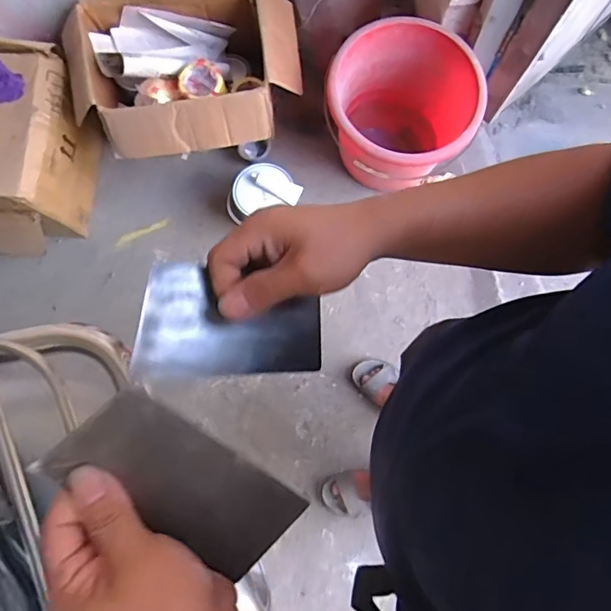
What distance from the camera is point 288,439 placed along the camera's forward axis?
1336mm

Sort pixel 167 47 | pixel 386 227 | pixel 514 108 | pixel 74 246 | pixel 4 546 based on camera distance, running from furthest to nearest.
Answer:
pixel 514 108 → pixel 74 246 → pixel 167 47 → pixel 4 546 → pixel 386 227

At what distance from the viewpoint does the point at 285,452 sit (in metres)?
1.320

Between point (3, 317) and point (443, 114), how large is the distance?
132.8 cm

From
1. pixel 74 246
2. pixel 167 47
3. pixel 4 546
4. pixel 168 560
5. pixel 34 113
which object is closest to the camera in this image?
pixel 168 560

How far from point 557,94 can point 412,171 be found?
96.8 cm

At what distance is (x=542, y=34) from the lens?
4.012ft

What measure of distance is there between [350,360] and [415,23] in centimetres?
87.3

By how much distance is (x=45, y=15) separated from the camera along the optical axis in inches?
50.75

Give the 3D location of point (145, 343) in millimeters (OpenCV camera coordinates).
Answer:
(-97, 23, 325)

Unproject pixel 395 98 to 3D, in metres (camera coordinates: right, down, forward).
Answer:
(0.259, -0.598, 1.439)

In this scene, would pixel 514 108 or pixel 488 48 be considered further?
pixel 514 108

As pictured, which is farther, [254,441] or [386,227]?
[254,441]

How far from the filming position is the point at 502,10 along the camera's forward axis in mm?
1157

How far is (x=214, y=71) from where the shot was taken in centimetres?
122.6

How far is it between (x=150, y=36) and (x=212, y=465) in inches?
51.60

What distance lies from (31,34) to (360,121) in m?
0.901

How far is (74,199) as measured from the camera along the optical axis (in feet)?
4.628

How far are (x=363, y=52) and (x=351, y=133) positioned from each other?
0.277m

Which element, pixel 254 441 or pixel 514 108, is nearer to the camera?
pixel 254 441

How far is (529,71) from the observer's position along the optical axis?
4.266 feet

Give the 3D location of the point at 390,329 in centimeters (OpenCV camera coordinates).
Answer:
(23.7, 6.4, 142.2)

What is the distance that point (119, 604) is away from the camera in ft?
0.887
